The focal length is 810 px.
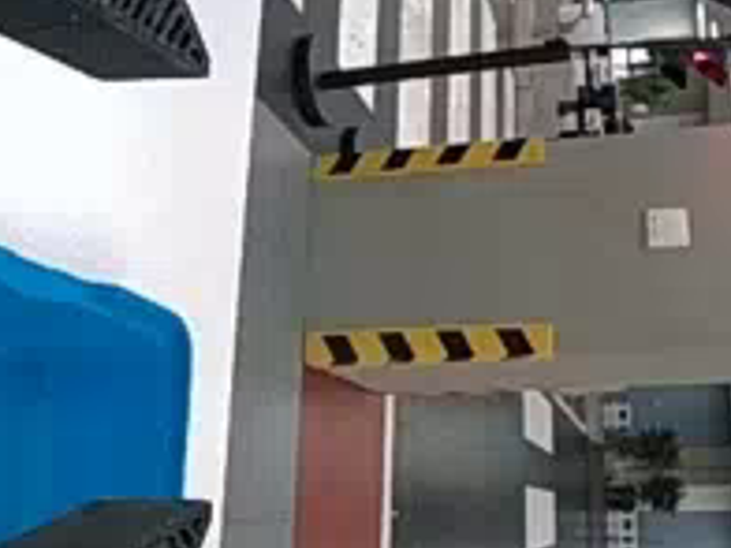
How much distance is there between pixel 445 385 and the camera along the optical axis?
288.5 centimetres

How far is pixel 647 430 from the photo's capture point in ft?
27.715

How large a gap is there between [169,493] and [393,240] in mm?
2169

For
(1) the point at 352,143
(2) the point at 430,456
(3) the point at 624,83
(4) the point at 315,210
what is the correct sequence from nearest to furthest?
(4) the point at 315,210, (1) the point at 352,143, (2) the point at 430,456, (3) the point at 624,83

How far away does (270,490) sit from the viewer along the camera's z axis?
235.1 cm

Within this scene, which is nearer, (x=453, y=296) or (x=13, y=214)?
(x=13, y=214)

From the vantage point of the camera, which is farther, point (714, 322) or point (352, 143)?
point (352, 143)

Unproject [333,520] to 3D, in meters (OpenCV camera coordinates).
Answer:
(-0.098, 0.831, 2.769)

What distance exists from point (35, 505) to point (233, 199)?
0.313 metres

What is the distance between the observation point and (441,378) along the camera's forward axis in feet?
8.914

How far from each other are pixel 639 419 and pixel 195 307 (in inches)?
339.08

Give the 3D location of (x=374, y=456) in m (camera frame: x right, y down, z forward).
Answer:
(0.045, 0.714, 3.184)

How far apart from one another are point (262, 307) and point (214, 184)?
1.727 m

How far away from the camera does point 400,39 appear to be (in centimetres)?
386.4

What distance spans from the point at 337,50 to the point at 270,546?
1.790 m

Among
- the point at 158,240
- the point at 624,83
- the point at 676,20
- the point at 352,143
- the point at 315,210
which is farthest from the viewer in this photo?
the point at 676,20

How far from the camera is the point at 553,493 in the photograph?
7310 millimetres

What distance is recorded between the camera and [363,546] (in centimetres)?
300.0

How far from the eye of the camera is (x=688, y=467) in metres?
8.192

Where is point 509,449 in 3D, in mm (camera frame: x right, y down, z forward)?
(1044, 1271, 5768)

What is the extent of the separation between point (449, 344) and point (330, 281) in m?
0.456

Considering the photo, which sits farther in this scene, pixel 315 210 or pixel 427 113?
pixel 427 113

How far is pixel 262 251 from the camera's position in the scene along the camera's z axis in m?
2.412
